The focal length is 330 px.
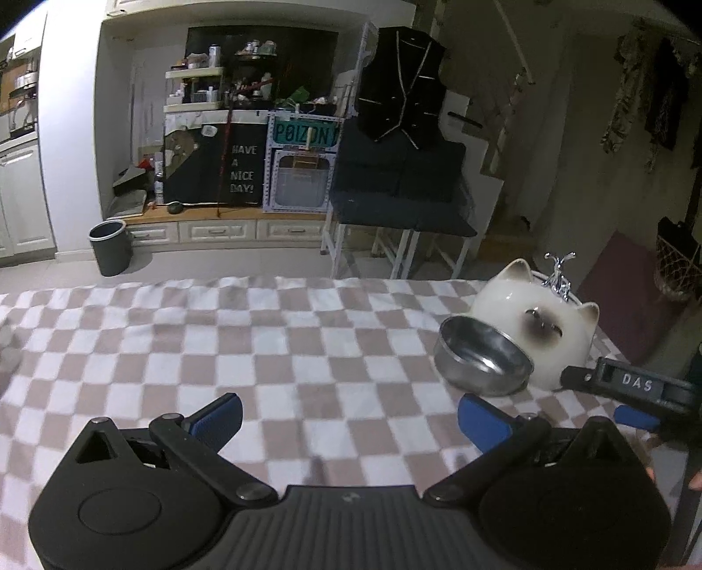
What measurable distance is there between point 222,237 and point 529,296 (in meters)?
1.81

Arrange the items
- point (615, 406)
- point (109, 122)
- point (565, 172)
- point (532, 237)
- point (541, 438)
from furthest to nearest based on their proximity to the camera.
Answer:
1. point (532, 237)
2. point (565, 172)
3. point (109, 122)
4. point (615, 406)
5. point (541, 438)

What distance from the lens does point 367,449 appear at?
0.27m

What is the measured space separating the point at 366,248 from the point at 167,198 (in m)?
1.29

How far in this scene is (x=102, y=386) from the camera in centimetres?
25.2

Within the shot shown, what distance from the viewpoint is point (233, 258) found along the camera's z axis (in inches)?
70.94

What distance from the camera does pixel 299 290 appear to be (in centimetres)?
41.9

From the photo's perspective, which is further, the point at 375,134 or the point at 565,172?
the point at 565,172

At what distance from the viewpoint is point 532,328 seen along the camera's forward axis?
0.33 metres

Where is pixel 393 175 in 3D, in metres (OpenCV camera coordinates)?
(0.246, -0.827, 1.726)

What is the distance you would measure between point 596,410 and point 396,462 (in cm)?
30.2

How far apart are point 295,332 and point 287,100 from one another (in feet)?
5.73

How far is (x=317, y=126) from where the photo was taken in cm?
153.8

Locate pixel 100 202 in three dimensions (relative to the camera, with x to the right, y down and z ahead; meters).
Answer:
(-1.462, -0.691, 1.414)

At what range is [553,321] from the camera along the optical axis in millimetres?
320

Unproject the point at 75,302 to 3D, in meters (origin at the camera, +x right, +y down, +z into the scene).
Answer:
(-0.366, -0.024, 0.322)

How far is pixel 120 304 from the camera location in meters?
0.34

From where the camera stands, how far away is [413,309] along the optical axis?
0.43 m

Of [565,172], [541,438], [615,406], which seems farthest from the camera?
[565,172]

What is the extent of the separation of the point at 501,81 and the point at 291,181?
1.50m

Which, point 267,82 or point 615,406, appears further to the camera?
point 267,82

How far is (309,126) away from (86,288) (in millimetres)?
1556

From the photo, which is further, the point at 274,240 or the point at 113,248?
the point at 274,240
